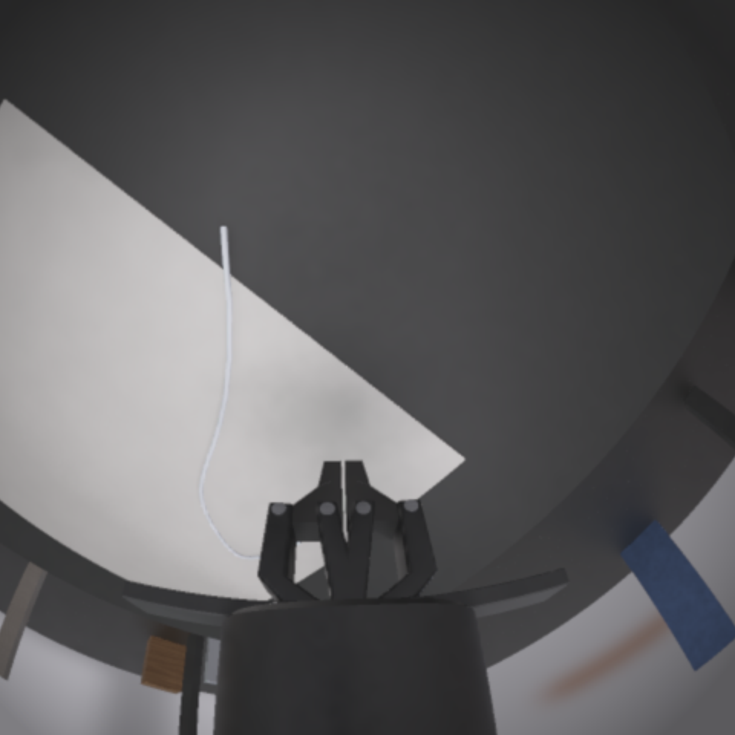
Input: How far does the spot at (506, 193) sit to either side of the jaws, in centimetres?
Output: Estimate: 10.7 cm right.
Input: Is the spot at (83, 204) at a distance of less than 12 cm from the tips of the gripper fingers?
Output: no
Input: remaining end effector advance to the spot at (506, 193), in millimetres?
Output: Looks like 136 mm.
